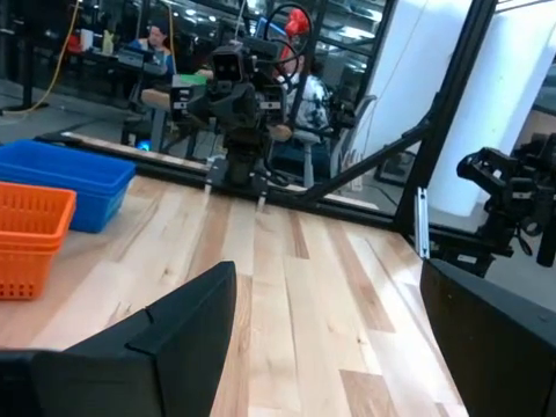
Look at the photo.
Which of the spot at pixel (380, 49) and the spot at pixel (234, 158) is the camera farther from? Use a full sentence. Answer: Of the spot at pixel (380, 49) and the spot at pixel (234, 158), the more distant from the viewpoint is the spot at pixel (380, 49).
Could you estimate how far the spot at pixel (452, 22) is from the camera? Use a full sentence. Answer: The depth at the spot at pixel (452, 22) is 3.380 metres.
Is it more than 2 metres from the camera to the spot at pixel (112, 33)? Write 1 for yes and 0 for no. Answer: 1
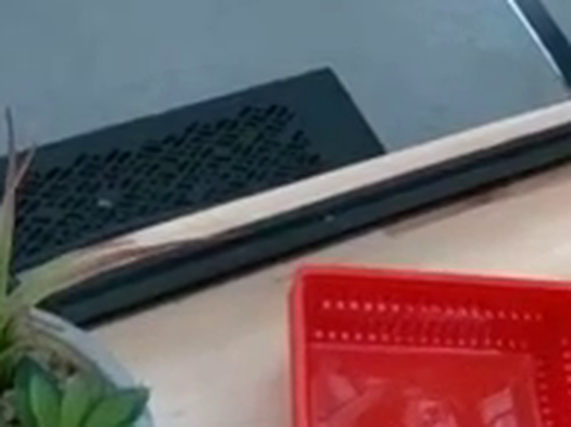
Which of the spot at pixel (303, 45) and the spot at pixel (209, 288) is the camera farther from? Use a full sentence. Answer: Of the spot at pixel (303, 45) and the spot at pixel (209, 288), the more distant from the viewpoint is the spot at pixel (303, 45).
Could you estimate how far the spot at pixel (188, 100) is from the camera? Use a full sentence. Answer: The depth at the spot at pixel (188, 100) is 1.688 metres.
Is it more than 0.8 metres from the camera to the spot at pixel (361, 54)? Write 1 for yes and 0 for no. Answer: 1
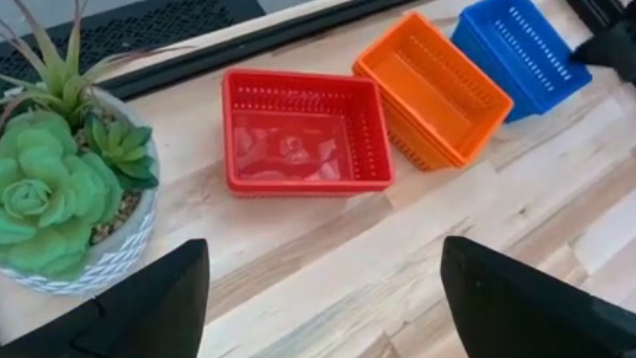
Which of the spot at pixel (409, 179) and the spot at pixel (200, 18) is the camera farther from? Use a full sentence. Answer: Of the spot at pixel (409, 179) and the spot at pixel (200, 18), the more distant from the viewpoint is the spot at pixel (200, 18).
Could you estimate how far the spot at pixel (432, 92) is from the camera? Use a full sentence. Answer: The depth at the spot at pixel (432, 92) is 0.573 metres.
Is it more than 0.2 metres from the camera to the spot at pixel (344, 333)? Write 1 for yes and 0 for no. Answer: 1
